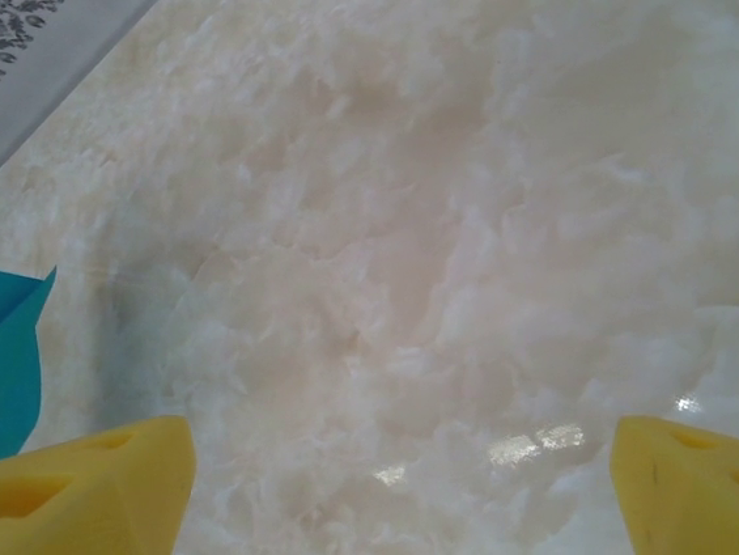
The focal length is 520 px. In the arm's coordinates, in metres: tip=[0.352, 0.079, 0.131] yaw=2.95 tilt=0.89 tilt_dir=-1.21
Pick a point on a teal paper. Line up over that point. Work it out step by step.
Teal paper: at (12, 299)
Spot straight below the gripper: (579, 412)
Error right in the image ≈ -0.287 m
Error up in the image ≈ 0.057 m
Image right, in the arm's axes = (cos(yaw), sin(yaw)) = (cos(2.95), sin(2.95)) = (-0.982, 0.190)
Image up, in the arm's axes = (-sin(yaw), cos(yaw)) = (-0.190, -0.982)
Move = error right · image right + error up · image up = -0.287 · (-0.982, 0.190) + 0.057 · (-0.190, -0.982) = (0.271, -0.111) m
New position = tip + move = (0.352, 0.079) + (0.271, -0.111) = (0.623, -0.032) m
Distance to move = √(0.271² + (-0.111)²) = 0.293 m
Already lined up (within 0.02 m)? 0.293 ≥ 0.02, so no
